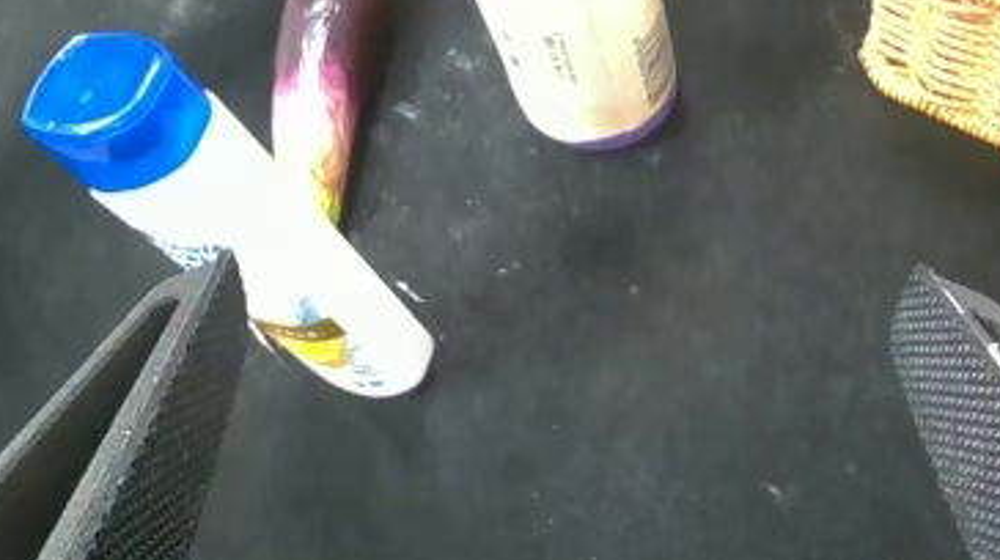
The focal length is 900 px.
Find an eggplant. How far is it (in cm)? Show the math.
Position in the image: (328, 39)
Edges: (276, 76), (368, 86)
Apparent span = √((368 − 276)² + (86 − 76)²) = 93 px
Real span ≈ 4.1 cm
Distance from the camera = focal length × real span ÷ apparent span = 900 × 4.1 ÷ 93 = 39.7 cm
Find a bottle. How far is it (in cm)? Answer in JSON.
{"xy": [133, 124], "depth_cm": 20.8}
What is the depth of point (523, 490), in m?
0.310
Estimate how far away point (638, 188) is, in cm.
34.8
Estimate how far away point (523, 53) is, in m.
0.320
